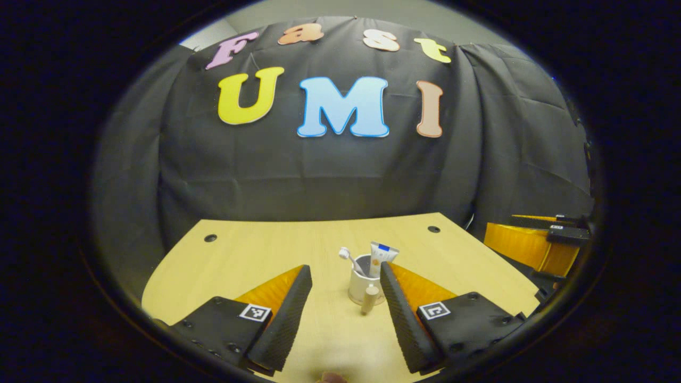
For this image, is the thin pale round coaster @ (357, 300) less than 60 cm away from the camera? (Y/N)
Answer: Y.
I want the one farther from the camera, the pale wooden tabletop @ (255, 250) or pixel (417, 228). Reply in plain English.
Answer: Pixel (417, 228) is more distant.
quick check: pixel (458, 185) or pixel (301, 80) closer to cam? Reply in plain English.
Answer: Pixel (301, 80).
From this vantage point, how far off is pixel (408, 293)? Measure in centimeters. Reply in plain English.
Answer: 8.7 cm or so.
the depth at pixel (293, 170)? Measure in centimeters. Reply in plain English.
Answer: Approximately 74.6 cm.
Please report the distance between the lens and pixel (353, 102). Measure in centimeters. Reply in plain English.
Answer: 65.7 cm.
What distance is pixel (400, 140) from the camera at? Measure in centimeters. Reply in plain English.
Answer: About 73.4 cm from the camera.
